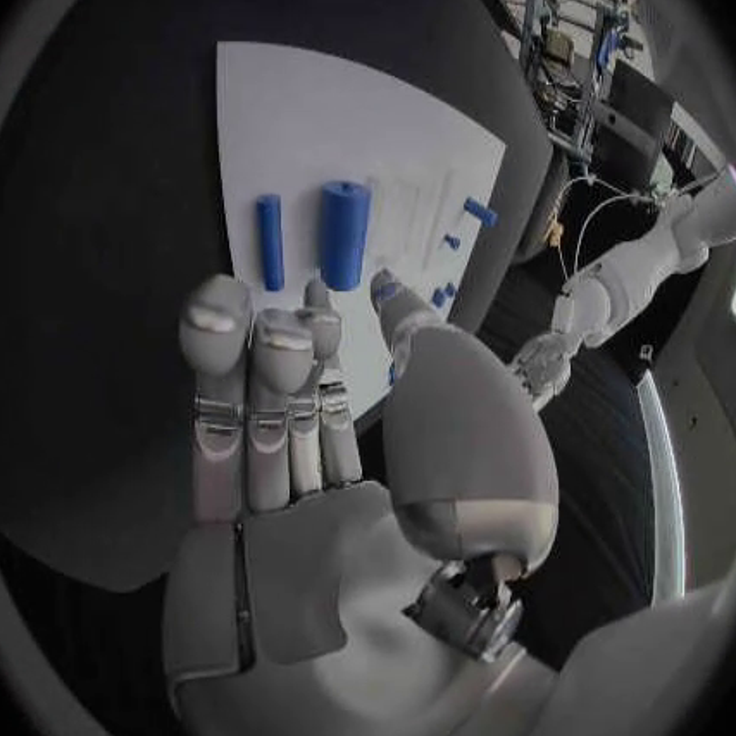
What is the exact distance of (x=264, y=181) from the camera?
4.34 inches

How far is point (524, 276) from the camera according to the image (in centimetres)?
214.8

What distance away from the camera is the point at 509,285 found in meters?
1.876

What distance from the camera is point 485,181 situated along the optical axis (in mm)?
274

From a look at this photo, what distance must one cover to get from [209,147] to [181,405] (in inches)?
6.06

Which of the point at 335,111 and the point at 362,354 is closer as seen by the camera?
the point at 335,111

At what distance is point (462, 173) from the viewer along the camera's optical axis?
0.754 ft

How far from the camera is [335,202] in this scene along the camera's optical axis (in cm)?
12.9

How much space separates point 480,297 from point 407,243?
0.441 m

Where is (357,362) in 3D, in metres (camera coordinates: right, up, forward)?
(-0.014, 0.006, 0.306)

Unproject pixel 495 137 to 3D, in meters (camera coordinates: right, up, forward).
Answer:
(0.186, 0.259, 0.232)

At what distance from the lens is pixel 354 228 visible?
0.466 ft

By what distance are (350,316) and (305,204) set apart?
0.115 metres

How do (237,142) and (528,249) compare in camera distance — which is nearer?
(237,142)

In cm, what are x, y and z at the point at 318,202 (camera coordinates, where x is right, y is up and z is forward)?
(-3.5, 9.4, 14.3)

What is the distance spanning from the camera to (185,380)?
14.2 cm

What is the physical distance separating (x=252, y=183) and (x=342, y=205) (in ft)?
0.185

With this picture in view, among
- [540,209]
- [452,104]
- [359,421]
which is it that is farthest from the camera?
[540,209]

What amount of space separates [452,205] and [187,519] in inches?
18.72

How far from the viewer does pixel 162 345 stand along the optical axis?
0.381 ft

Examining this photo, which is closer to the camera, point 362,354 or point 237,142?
point 237,142

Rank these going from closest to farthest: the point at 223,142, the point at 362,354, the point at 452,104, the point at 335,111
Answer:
the point at 223,142, the point at 335,111, the point at 452,104, the point at 362,354

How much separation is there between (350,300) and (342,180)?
99mm
